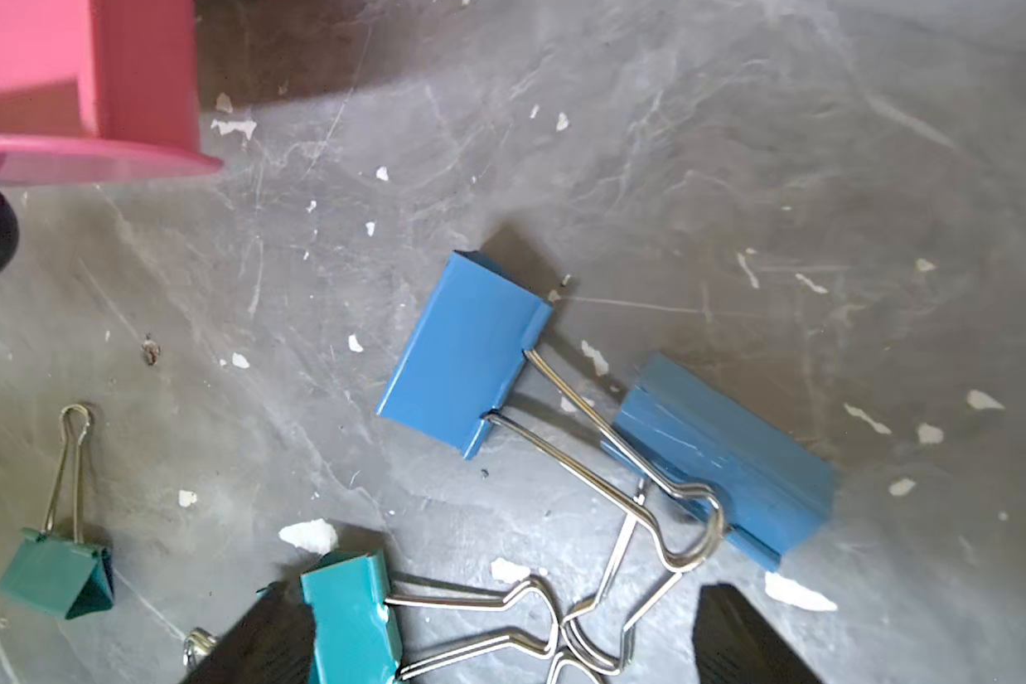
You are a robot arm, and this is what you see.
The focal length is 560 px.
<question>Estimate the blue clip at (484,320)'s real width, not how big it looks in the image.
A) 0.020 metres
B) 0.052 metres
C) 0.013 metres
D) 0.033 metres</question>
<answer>D</answer>
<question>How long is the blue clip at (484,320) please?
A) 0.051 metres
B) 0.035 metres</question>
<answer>A</answer>
